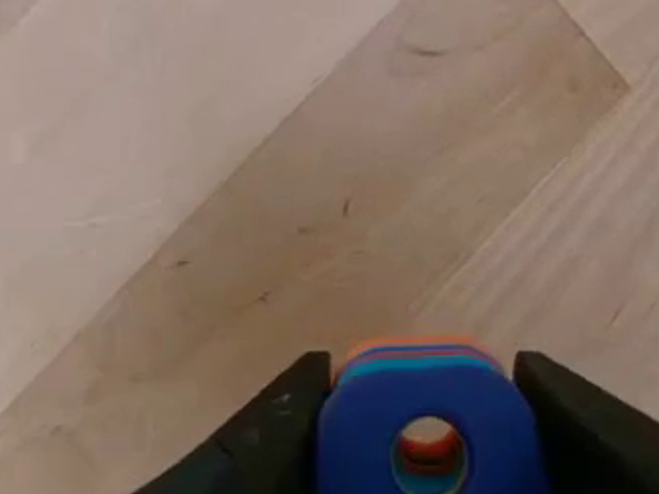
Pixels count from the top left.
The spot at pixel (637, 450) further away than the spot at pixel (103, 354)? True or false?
false

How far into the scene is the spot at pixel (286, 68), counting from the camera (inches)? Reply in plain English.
It's roughly 5 in from the lens.

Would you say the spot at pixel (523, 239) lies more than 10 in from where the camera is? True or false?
false

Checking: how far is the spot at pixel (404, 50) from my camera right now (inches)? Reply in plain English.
It's about 5 in away.

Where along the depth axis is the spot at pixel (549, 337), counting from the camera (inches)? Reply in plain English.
The spot at pixel (549, 337) sits about 6 in away.

